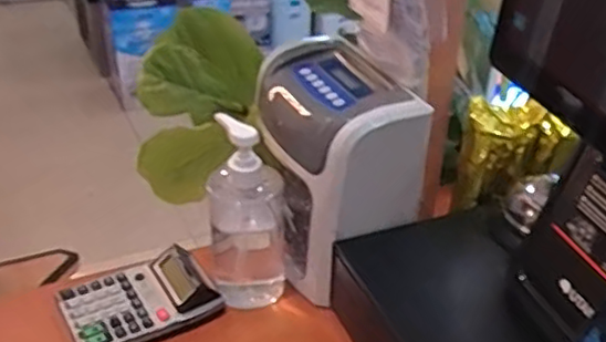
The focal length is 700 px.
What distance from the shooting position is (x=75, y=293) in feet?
2.30

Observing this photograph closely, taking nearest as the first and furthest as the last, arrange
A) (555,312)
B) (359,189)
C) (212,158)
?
(555,312)
(359,189)
(212,158)

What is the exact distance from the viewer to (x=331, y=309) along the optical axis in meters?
0.70

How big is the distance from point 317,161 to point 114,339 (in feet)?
0.81

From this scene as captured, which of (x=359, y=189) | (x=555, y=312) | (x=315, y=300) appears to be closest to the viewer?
(x=555, y=312)

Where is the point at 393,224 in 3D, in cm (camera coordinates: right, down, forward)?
(8.9, 5.2, 68.2)

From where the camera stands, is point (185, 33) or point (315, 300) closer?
point (315, 300)

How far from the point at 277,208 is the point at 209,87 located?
0.776 feet

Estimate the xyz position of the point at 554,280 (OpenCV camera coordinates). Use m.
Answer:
(0.199, 0.086, 0.531)

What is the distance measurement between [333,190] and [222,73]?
0.27 metres

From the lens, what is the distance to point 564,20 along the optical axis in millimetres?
1765

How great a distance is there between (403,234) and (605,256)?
0.23 m

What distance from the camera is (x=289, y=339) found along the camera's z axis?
26.42 inches

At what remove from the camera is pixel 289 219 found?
28.28 inches

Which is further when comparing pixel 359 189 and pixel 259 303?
pixel 259 303

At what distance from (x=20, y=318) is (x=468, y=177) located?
1.538 ft

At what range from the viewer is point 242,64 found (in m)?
0.85

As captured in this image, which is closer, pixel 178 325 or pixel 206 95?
pixel 178 325

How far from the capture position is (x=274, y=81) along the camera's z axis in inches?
28.61

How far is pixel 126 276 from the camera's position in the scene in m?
0.72

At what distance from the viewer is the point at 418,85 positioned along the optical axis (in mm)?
670

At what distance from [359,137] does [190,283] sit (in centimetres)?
22.5

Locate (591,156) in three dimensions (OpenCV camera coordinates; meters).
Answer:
(0.217, -0.011, 0.509)
